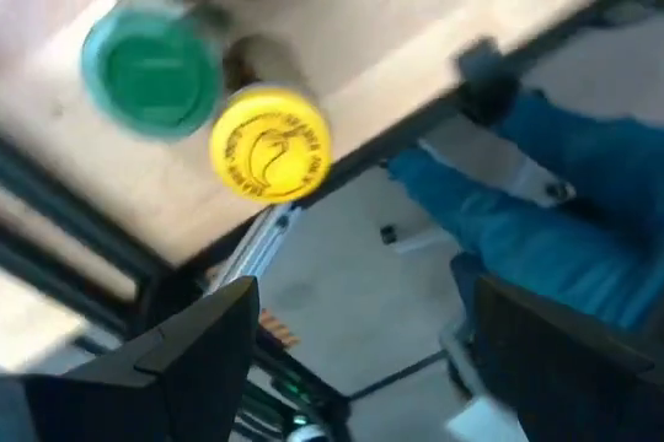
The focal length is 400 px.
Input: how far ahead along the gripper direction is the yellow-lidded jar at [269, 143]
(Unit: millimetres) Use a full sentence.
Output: Moving straight along its axis, the tool tip reaches the level of the yellow-lidded jar at [269, 143] after 59 mm.
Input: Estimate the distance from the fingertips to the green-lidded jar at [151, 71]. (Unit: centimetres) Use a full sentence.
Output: The green-lidded jar at [151, 71] sits 10.2 cm from the gripper's fingertips.
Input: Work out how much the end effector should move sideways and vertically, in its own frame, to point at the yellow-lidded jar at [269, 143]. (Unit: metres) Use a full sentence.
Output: To line the gripper up with the yellow-lidded jar at [269, 143] in its own frame, it should move 0.031 m left and 0.033 m up.
